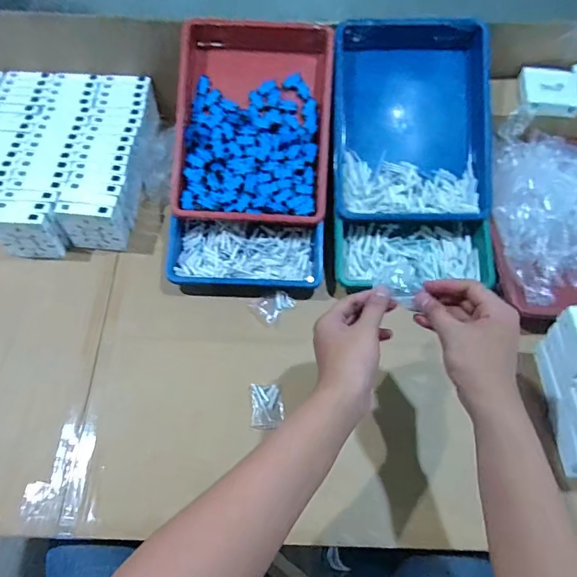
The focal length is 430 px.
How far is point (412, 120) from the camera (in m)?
0.652
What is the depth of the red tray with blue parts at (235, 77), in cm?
68.5
